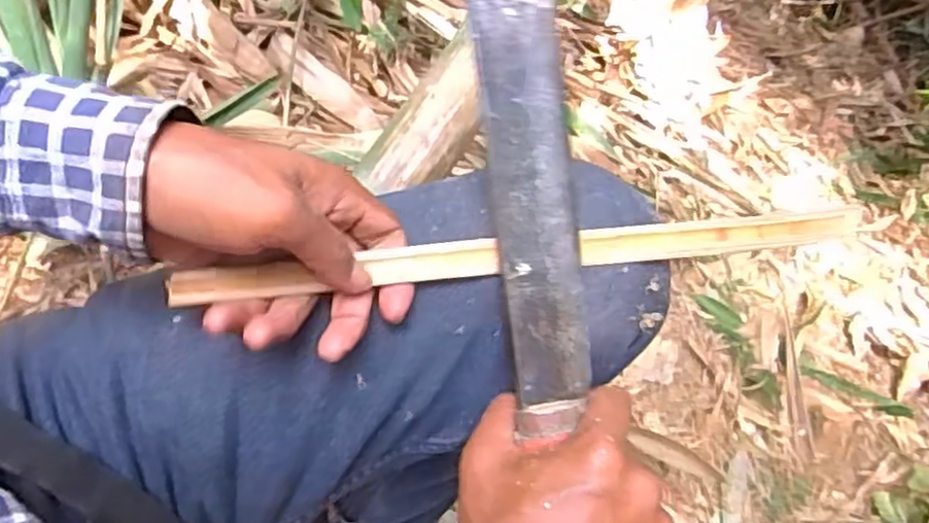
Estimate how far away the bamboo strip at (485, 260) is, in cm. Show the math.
Endpoints: (168, 289), (857, 222)
True span ≈ 33.2 cm
Apparent span = √((857 - 168)² + (289 - 222)²) = 692 px
Focal length ≈ 720 px
Distance = focal length × true span / apparent span = 720 × 33.2 / 692 = 34.5 cm
